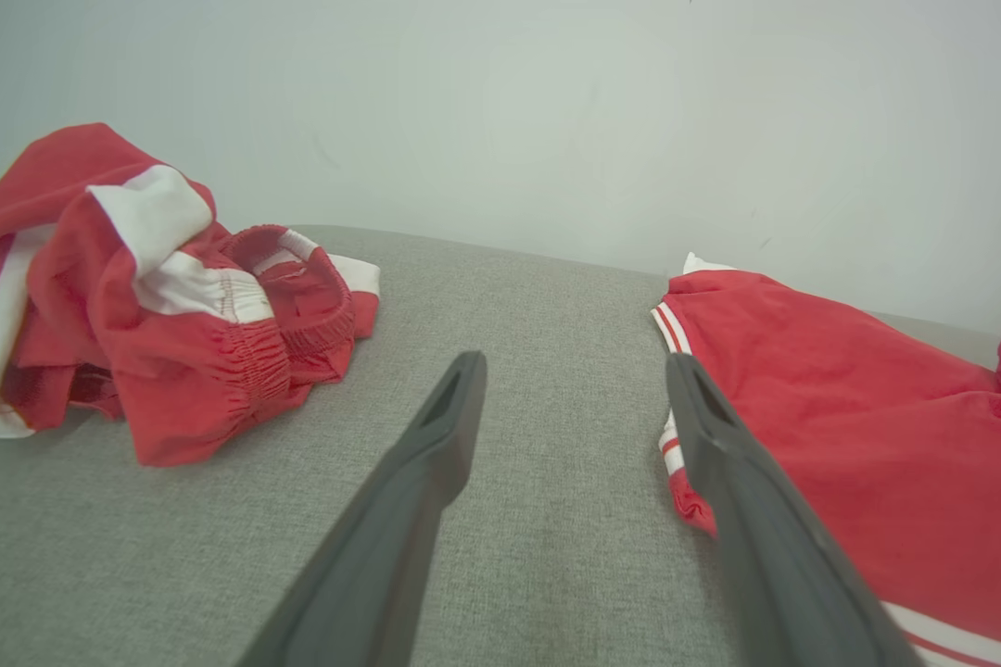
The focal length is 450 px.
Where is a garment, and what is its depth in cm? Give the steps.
Pixel: (173, 322)
Edges: (137, 455), (186, 179)
Size in pixels = √((186 − 137)² + (455 − 179)²) = 280 px
True size ≈ 11.0 cm
Depth = focal length × true size / size in pixels = 450 × 11.0 / 280 = 17.7 cm
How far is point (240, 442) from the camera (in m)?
0.201
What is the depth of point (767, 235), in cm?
59.2
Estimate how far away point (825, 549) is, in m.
0.061
